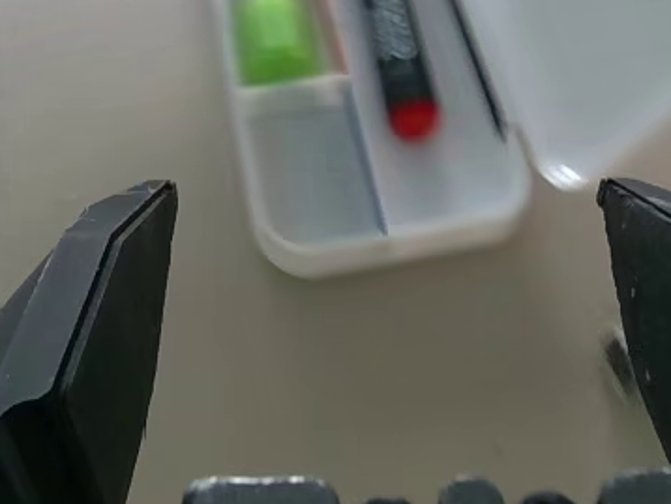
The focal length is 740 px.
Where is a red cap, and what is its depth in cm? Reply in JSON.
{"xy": [415, 118], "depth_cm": 24.4}
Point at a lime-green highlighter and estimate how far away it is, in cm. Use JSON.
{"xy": [274, 19], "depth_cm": 26.3}
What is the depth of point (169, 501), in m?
0.197
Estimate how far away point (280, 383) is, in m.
0.214
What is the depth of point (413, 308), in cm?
22.7
